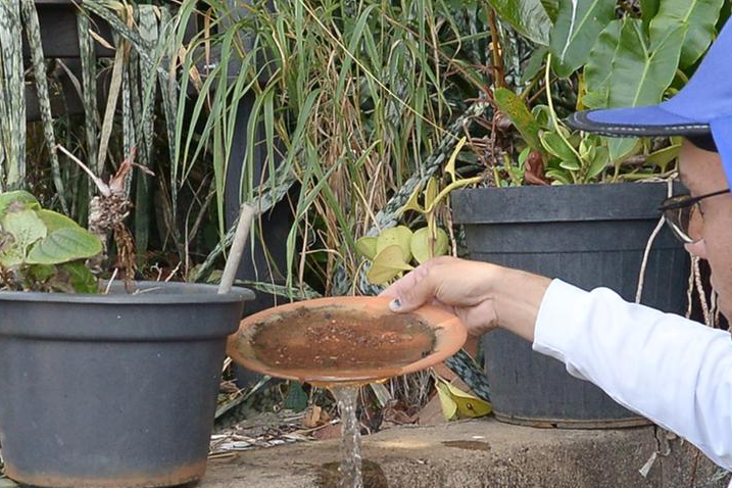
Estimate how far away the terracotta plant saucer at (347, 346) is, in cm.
212.1
